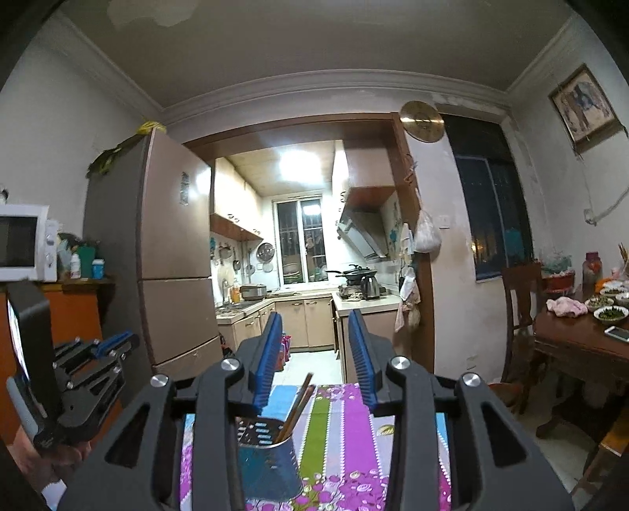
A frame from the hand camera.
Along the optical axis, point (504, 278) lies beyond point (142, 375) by 0.61 m.
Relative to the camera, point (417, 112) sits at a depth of 1.41 m.
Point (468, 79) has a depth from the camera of 1.35 m.
